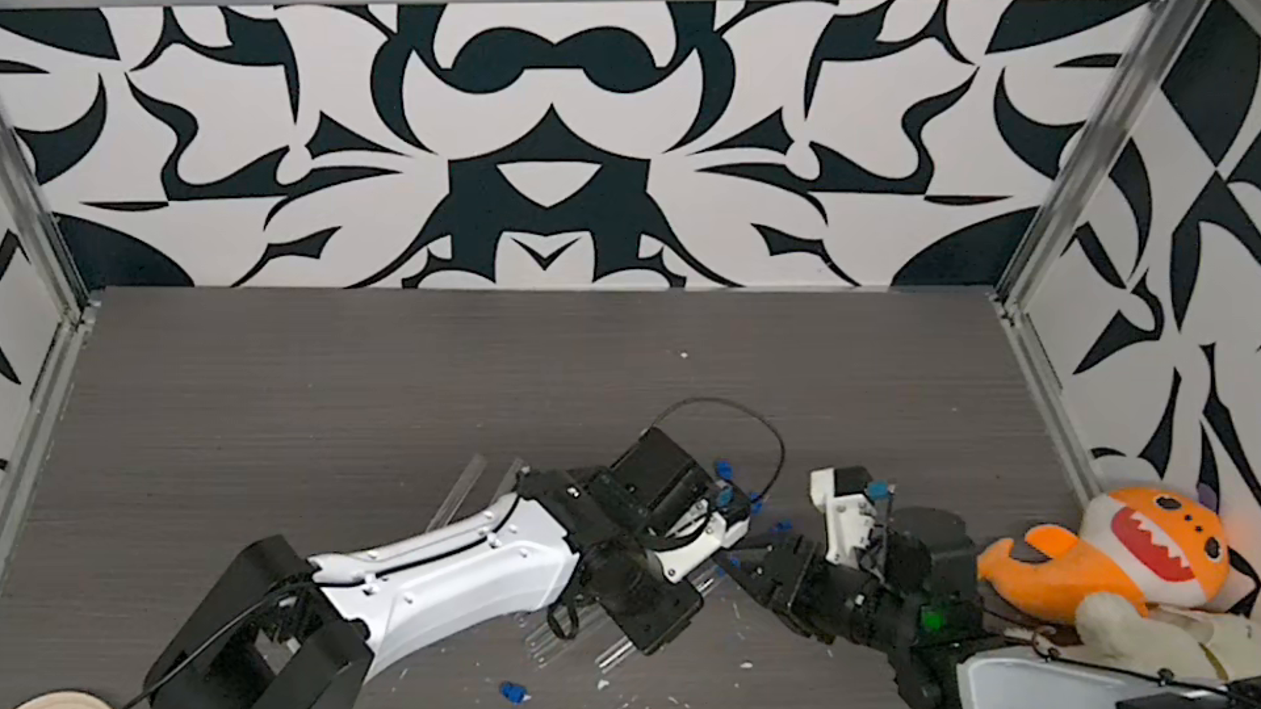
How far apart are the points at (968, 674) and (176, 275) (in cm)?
100.7
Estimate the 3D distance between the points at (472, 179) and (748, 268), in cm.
37.9
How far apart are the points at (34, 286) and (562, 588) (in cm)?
90.2
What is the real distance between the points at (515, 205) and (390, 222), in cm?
15.3
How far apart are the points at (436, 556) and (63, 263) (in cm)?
87.0
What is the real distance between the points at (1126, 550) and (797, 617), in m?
0.356
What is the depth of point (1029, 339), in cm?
127.5
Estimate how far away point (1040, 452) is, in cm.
113.2
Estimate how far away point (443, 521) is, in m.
1.021
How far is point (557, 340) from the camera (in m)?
1.239
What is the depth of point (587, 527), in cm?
64.7
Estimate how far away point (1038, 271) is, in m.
1.236
